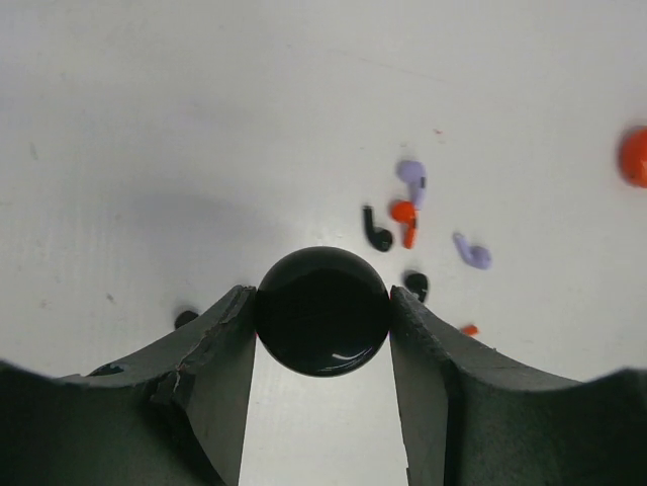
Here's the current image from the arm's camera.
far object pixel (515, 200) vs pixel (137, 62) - pixel (515, 200)
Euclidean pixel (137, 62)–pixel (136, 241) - 102 mm
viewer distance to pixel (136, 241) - 232 mm
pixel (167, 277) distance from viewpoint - 238 mm
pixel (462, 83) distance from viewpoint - 275 mm
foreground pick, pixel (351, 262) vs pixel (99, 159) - pixel (351, 262)
